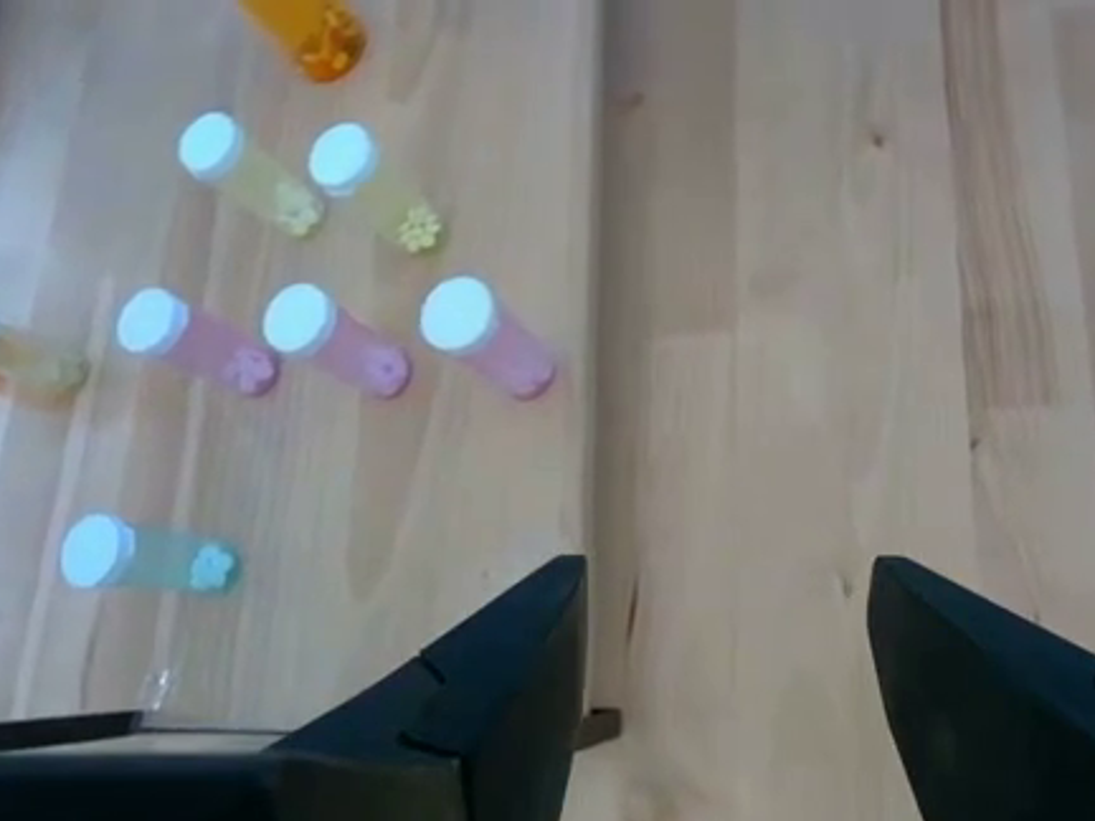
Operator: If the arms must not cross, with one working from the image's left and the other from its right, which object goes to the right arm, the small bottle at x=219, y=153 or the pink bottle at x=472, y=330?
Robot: the pink bottle
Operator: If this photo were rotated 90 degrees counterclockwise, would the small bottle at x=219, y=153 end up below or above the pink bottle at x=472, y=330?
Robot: below
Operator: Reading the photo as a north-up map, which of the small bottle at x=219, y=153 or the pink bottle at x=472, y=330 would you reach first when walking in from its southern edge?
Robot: the pink bottle
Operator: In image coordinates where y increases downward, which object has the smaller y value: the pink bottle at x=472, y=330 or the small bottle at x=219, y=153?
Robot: the small bottle
